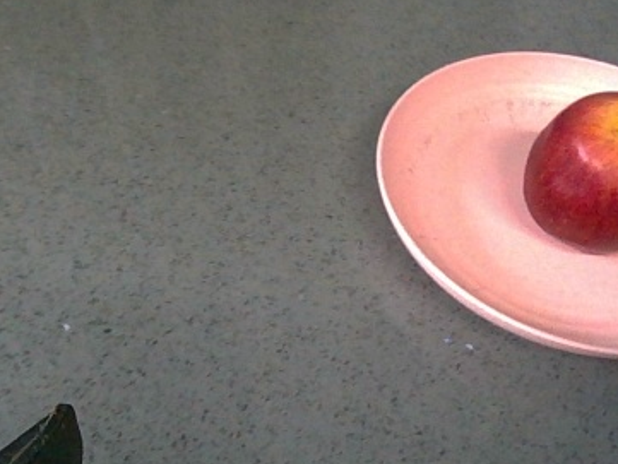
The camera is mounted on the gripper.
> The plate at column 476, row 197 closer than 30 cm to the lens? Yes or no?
no
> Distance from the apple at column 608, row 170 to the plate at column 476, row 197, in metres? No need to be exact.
It's about 0.08 m.
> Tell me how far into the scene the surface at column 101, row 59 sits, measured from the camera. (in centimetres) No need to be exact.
It's 47 cm away.
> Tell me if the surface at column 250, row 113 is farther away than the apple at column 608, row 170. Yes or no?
yes
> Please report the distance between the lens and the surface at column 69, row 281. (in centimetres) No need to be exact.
Somewhere near 34 cm.
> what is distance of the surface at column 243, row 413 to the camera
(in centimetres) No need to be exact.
Its depth is about 30 cm.
